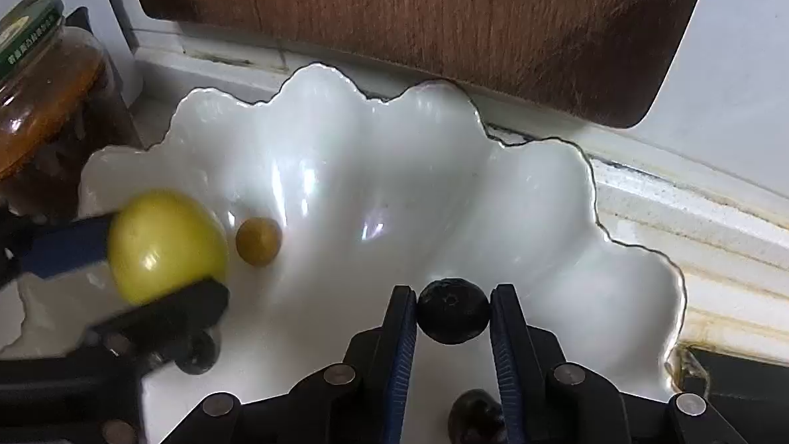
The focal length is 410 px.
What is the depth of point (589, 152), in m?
0.194
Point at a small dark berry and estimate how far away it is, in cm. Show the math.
Position in the image: (453, 311)
Opposite edges: (448, 278), (457, 345)
Size in pixels = sqrt((457 - 448)^2 + (345 - 278)^2) = 68 px
True size ≈ 2.1 cm
Depth = focal length * true size / size in pixels = 410 * 2.1 / 68 = 12.7 cm
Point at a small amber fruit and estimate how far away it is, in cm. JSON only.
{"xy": [259, 240], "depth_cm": 18.1}
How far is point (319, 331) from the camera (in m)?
0.174
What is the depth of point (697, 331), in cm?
18.1
